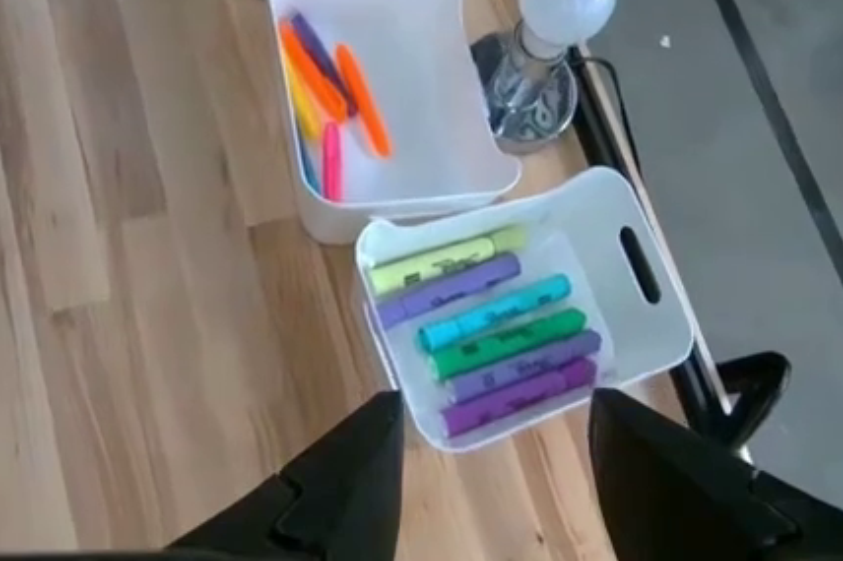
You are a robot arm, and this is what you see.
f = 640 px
> Can you see if the short orange marker at (349,69) is left of the fingertips?
yep
> Within 0.05 m, is the end effector aimed at the blue marker at (546,292)?
nope
> I need the distance between the fingertips and the green marker at (477,353). I need it in m. Number only.
0.311
> What is the forward (approach-axis) distance from the jaw tips to the blue marker at (546,292)? I need it in m. Number only.
0.328
> What's the vertical misalignment between the gripper heading and the short orange marker at (349,69), seen in the wrist cam? I need it in m. Number only. Use signs: + is down.
-0.054
